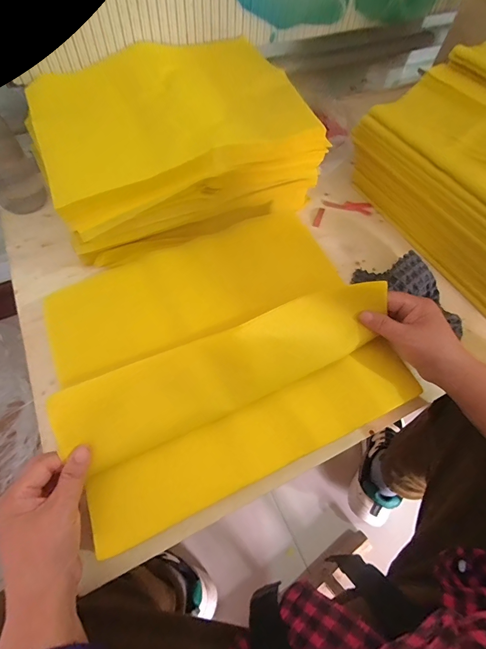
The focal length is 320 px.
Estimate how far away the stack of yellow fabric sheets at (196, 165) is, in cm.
49.2
